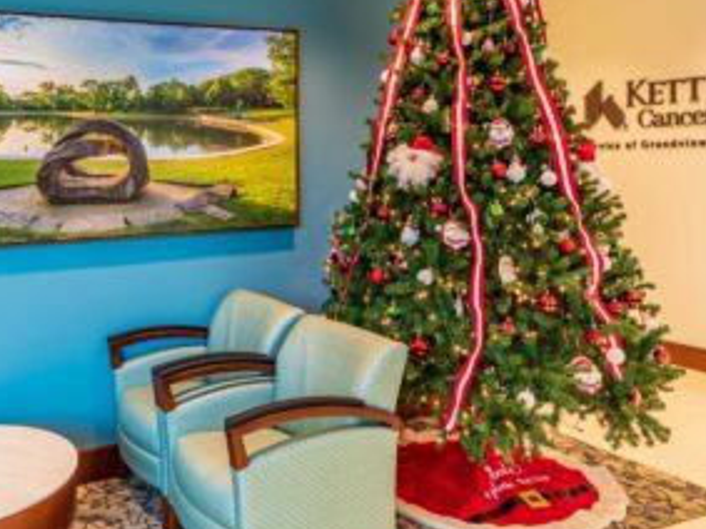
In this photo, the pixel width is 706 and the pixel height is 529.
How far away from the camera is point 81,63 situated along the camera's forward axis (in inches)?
133

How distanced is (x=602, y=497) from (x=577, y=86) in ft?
12.8

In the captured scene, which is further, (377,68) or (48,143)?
(377,68)

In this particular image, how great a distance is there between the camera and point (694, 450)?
4.52m

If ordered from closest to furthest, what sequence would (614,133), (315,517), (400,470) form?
1. (315,517)
2. (400,470)
3. (614,133)

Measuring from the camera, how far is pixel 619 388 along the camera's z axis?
11.2ft

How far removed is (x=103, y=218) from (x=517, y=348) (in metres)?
1.96

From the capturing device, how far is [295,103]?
411cm

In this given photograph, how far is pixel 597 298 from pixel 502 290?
1.21 feet

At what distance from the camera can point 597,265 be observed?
3.33m

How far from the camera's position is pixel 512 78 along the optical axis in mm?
3416

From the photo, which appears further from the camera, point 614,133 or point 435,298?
point 614,133

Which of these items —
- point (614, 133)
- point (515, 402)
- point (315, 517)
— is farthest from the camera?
point (614, 133)

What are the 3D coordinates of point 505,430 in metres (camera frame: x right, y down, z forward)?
(0.58, 0.64, 3.23)

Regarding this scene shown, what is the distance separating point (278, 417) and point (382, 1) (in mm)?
2738

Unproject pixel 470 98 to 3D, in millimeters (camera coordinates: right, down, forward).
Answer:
(498, -729, 3387)

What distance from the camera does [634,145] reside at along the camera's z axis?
6299 millimetres

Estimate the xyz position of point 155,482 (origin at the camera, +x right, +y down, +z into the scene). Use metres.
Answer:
(-0.85, 0.93, 3.25)

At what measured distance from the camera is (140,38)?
3.54m

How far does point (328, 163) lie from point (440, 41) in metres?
1.12

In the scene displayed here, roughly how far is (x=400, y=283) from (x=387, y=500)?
914mm

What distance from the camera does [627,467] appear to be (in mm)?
4204
